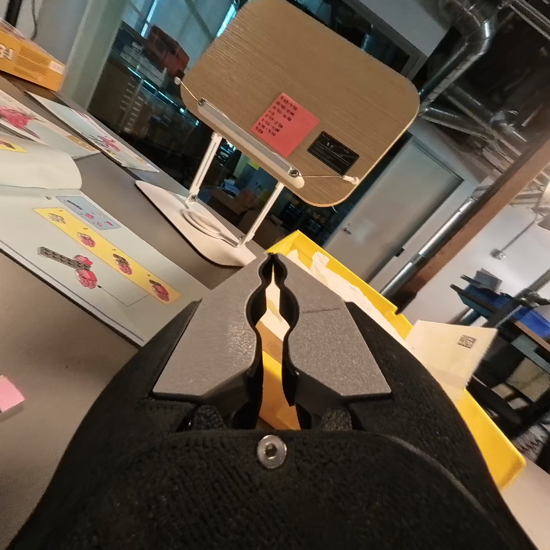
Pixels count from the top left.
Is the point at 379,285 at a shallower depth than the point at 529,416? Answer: No
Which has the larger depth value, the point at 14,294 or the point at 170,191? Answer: The point at 170,191
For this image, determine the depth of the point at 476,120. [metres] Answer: Roughly 2.74 meters
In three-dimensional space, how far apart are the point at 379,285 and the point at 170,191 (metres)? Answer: Roughly 4.19 meters
